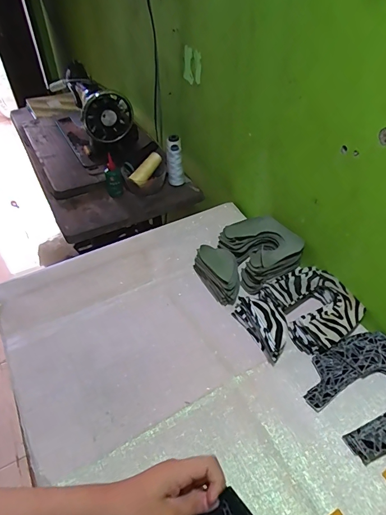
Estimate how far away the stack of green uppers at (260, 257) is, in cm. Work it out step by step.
Edge pixels: (241, 283), (304, 244)
True size ≈ 16.0 cm
Apparent size = sqrt((304 - 241)^2 + (283 - 244)^2) = 74 px
Focal length ≈ 370 px
Depth = focal length * true size / apparent size = 370 * 16.0 / 74 = 80.0 cm
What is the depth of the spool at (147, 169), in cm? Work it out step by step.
Edge pixels: (160, 155), (134, 183)
True size ≈ 10.3 cm
Apparent size = sqrt((160 - 134)^2 + (183 - 155)^2) = 38 px
Depth = focal length * true size / apparent size = 370 * 10.3 / 38 = 100.3 cm
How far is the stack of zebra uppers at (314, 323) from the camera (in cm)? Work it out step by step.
Edge pixels: (289, 272), (340, 340)
True size ≈ 16.0 cm
Apparent size = sqrt((340 - 289)^2 + (340 - 272)^2) = 85 px
Depth = focal length * true size / apparent size = 370 * 16.0 / 85 = 69.6 cm
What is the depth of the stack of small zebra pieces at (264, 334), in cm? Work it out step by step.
Edge pixels: (239, 297), (282, 351)
True size ≈ 12.6 cm
Apparent size = sqrt((282 - 239)^2 + (351 - 297)^2) = 69 px
Depth = focal length * true size / apparent size = 370 * 12.6 / 69 = 67.6 cm
